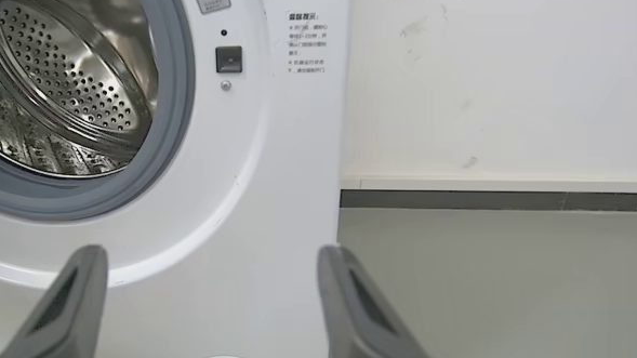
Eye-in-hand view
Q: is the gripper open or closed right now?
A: open, fingers wide apart
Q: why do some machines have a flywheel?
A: it stores spinning energy so the machine keeps turning at a steadier speed.
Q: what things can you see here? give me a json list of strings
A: ["front-loading washing machine", "metal drum", "grey rubber seal", "door latch slot", "printed chinese text", "white wall", "dark strip along the wall", "grey floor", "two gripper fingers"]
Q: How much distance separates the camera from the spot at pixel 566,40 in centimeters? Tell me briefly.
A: The z-distance from the camera to the spot at pixel 566,40 is 105.5 centimetres.
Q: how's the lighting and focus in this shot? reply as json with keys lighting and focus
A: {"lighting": "bright and fairly even", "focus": "a bit soft, but the main things are clear"}
